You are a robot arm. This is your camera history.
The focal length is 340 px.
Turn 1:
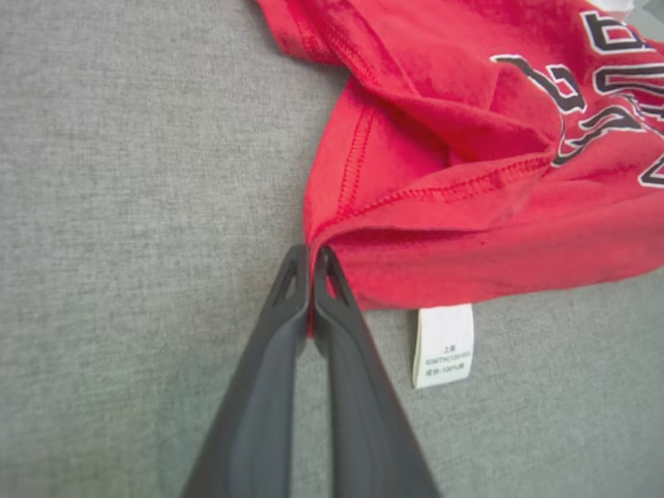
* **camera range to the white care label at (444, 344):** 137 mm
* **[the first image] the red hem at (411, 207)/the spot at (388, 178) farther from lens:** the spot at (388, 178)
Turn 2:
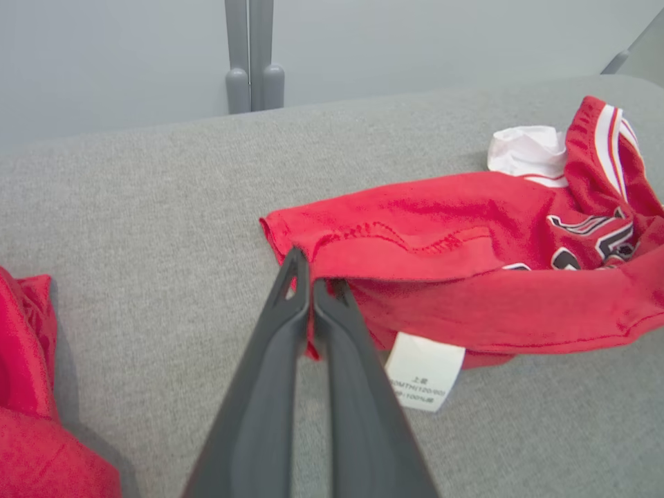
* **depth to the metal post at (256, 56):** 555 mm
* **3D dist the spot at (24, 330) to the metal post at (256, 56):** 549 mm
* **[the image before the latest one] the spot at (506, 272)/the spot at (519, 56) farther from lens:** the spot at (519, 56)
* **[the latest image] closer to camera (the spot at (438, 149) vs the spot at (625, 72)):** the spot at (438, 149)
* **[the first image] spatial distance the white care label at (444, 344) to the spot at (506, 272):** 49 mm
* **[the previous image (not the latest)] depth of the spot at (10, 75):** 102 mm
